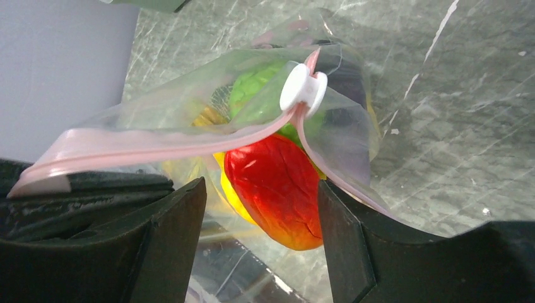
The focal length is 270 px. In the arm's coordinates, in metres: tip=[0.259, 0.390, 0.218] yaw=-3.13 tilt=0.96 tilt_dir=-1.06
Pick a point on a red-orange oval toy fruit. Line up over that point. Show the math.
Red-orange oval toy fruit: at (272, 173)
Spot straight below the gripper: (278, 180)
Error right in the picture ~ -0.003 m
Error up in the picture ~ 0.003 m
Picture right, in the arm's axes = (cos(yaw), sin(yaw)) = (cos(-3.13), sin(-3.13)) = (-1.000, -0.012)
Picture up, in the arm's axes = (-sin(yaw), cos(yaw)) = (0.012, -1.000)
Move = error right * picture right + error up * picture up = -0.003 * (-1.000, -0.012) + 0.003 * (0.012, -1.000) = (0.003, -0.003) m
Target = tip + move = (0.259, 0.390) + (0.003, -0.003) = (0.262, 0.387) m
Distance to move = sqrt(0.003**2 + (-0.003)**2) = 0.004 m
Lined up to begin with (within 0.02 m)? 0.004 < 0.02, so yes
